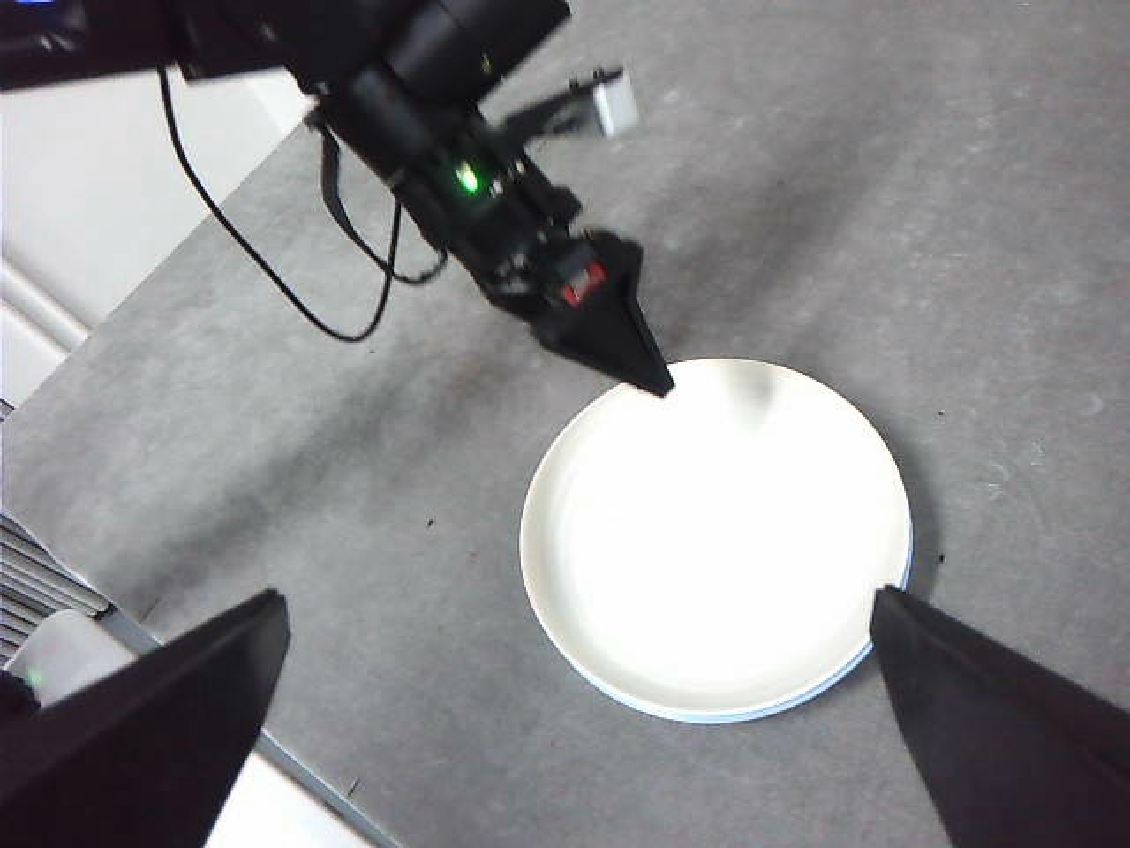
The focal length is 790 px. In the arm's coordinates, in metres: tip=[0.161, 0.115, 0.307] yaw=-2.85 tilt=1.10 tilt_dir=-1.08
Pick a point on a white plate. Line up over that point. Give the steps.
White plate: pixel (715, 530)
Spot straight below the gripper: below the picture
Gap right in the picture ≈ -0.024 m
Gap up in the picture ≈ 0.178 m
Picture right, in the arm's axes = (cos(yaw), sin(yaw)) = (cos(-2.85), sin(-2.85)) = (-0.958, -0.287)
Picture up, in the arm's axes = (-sin(yaw), cos(yaw)) = (0.287, -0.958)
Move = gap right × picture right + gap up × picture up = -0.024 × (-0.958, -0.287) + 0.178 × (0.287, -0.958) = (0.074, -0.164) m
New position = tip + move = (0.161, 0.115) + (0.074, -0.164) = (0.235, -0.049) m
Distance to move = √(0.074² + (-0.164)²) = 0.180 m
Already lined up (within 0.02 m)? 0.180 ≥ 0.02, so no
